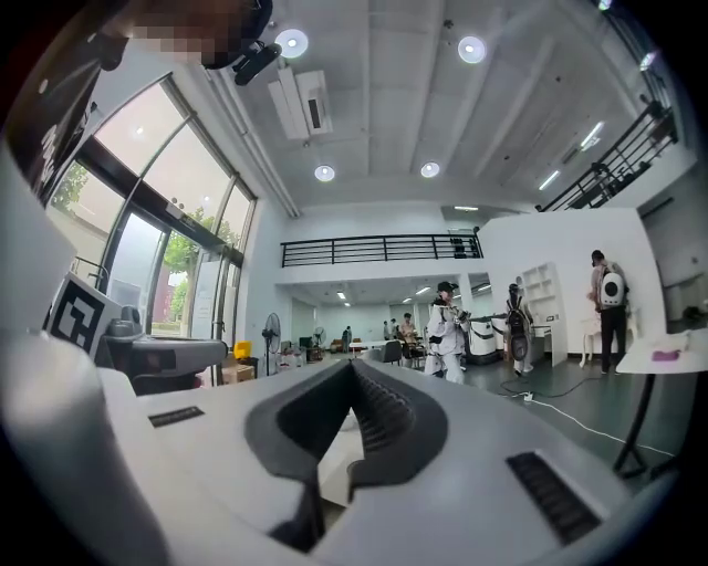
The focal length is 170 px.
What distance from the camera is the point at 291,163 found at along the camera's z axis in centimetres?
418.0

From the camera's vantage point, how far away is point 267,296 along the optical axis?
375.4cm

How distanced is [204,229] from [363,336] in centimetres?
667.1

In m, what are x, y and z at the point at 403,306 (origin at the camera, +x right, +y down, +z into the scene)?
(2.201, 1.248, 7.373)

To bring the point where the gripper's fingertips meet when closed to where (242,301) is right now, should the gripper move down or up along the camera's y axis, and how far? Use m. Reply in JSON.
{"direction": "down", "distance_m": 0.388}

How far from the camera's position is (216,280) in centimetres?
201.5

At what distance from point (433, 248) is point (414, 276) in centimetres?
112.9

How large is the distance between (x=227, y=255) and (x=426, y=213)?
17.181ft

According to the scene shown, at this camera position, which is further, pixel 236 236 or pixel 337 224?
pixel 337 224

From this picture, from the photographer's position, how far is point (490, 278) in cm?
380.6

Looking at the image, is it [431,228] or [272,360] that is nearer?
[272,360]

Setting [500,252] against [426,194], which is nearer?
[500,252]

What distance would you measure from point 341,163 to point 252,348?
548.7 cm

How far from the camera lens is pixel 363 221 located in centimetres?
482.9

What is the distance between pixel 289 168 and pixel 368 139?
2.507 m

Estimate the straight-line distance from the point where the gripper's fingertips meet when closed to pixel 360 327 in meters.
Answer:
7.424

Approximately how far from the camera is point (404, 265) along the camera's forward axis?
167.12 inches

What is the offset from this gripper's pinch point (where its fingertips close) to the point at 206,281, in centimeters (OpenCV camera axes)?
(-233.0, -2.4, 199.0)

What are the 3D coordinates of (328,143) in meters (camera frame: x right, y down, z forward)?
(-0.744, -3.757, 3.784)

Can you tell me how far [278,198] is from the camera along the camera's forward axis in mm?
4216

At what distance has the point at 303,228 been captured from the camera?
16.046 feet

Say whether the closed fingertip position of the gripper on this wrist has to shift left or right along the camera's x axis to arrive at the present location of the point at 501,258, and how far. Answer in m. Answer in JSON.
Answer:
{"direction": "right", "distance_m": 3.661}

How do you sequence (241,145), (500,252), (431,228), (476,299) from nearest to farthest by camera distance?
(241,145)
(500,252)
(431,228)
(476,299)

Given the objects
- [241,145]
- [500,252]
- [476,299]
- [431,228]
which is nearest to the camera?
[241,145]

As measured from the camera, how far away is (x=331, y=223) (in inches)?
191.77

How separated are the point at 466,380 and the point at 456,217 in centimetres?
619.6

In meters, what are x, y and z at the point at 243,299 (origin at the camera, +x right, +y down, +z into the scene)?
(-2.249, 0.396, 2.988)
